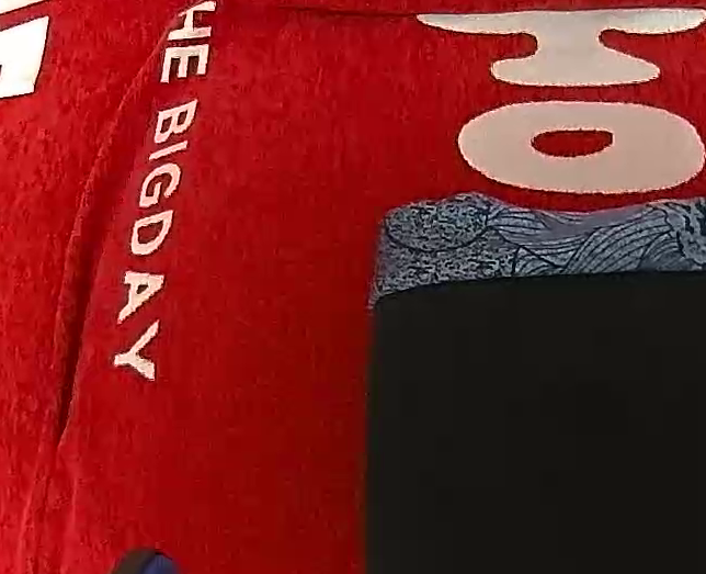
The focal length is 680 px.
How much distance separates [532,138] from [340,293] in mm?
135

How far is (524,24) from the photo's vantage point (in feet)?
1.287

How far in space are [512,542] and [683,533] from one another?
0.066 metres

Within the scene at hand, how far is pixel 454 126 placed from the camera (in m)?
0.374

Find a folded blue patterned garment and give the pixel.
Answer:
(651, 236)

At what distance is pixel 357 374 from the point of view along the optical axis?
0.336 m

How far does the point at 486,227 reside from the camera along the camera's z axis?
0.889 feet

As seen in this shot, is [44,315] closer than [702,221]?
No

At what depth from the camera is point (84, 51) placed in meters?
0.478

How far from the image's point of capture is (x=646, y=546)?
22.4 cm

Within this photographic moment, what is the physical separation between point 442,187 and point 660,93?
14.2cm

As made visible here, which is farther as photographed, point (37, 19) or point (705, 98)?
point (37, 19)

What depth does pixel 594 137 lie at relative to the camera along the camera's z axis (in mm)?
354

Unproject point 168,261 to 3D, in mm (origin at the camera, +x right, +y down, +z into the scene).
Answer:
(-108, -16, 388)

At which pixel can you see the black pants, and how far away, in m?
(657, 456), 0.232 m

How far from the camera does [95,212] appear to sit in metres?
0.420

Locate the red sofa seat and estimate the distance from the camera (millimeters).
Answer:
(257,291), 365 millimeters

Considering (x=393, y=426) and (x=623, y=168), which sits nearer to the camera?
(x=393, y=426)

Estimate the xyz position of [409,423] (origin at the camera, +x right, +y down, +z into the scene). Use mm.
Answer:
(21, 52, 256)

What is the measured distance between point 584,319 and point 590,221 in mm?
42
